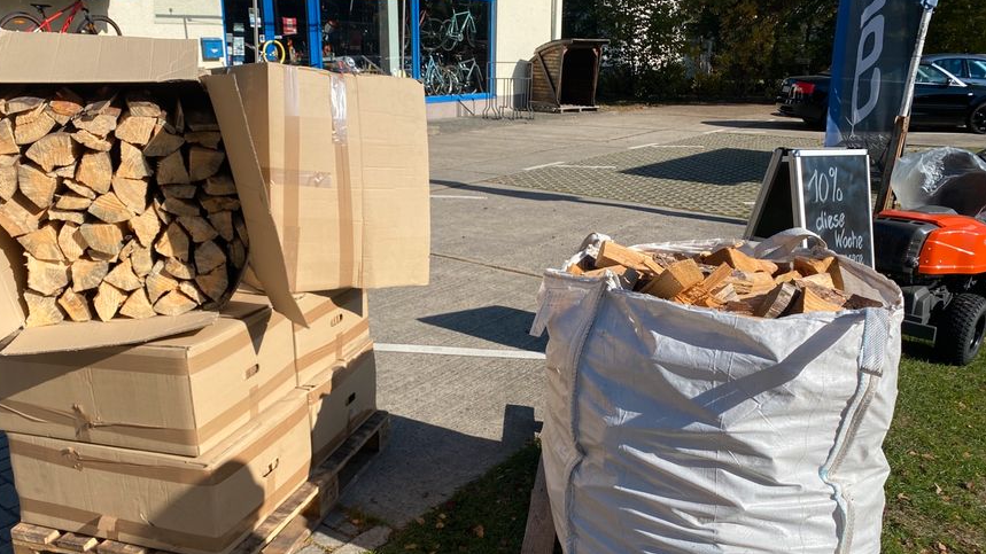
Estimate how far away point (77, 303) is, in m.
2.963
